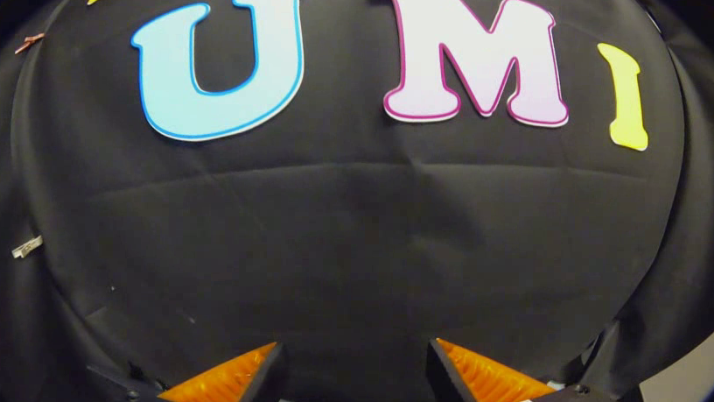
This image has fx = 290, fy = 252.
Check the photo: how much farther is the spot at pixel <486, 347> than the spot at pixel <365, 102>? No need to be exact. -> Approximately 140 millimetres.
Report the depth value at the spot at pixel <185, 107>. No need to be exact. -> Approximately 403 millimetres.
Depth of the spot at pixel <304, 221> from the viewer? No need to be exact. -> Approximately 471 millimetres.
